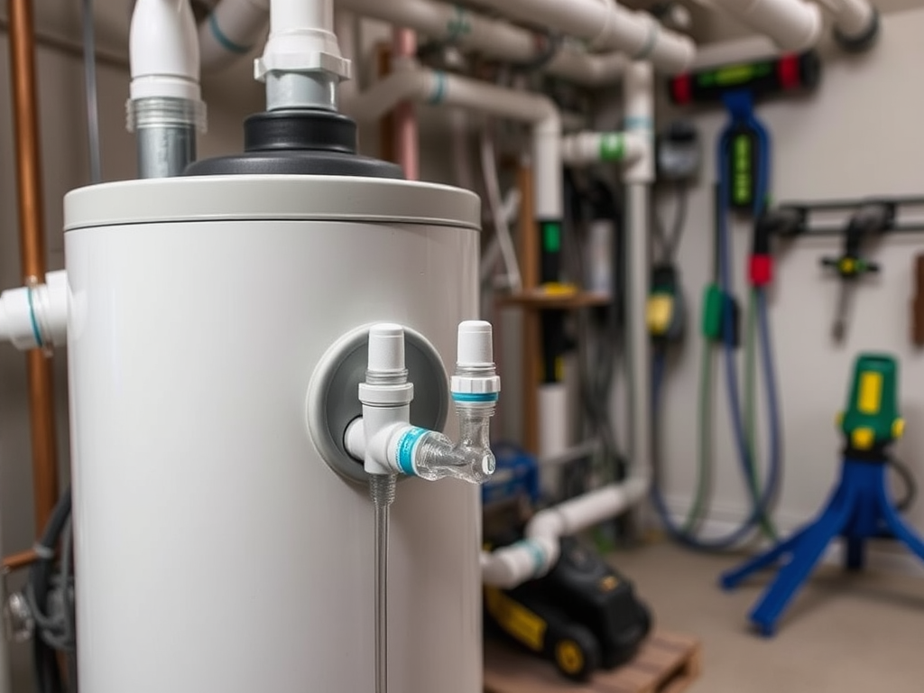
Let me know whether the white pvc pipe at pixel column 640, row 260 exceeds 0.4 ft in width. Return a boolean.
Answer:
false
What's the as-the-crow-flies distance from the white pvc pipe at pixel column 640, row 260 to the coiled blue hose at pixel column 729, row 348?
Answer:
1 ft
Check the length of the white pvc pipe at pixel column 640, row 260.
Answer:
3 ft
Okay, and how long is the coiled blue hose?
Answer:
4 ft
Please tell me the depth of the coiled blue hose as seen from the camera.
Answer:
11 ft
